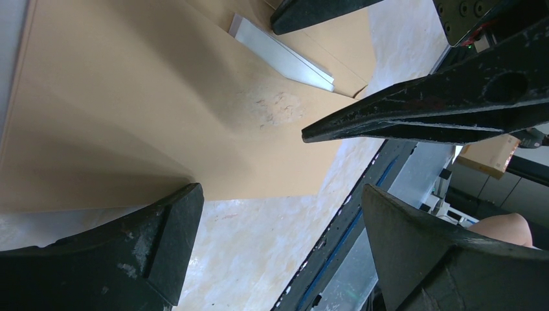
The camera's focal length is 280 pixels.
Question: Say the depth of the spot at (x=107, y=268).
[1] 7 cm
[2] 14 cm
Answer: [1]

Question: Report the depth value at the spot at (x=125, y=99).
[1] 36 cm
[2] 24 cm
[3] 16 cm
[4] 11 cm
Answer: [4]

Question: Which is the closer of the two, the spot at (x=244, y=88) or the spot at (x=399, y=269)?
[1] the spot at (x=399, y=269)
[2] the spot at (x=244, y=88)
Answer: [1]

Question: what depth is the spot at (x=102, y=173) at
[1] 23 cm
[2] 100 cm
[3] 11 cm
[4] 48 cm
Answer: [3]

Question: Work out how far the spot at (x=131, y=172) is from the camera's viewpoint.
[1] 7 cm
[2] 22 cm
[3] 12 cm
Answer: [3]

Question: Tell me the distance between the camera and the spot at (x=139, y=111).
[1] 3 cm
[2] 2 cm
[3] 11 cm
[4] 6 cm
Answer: [3]

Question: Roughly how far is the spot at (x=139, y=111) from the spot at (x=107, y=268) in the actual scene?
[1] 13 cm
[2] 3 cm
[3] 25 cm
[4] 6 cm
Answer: [4]

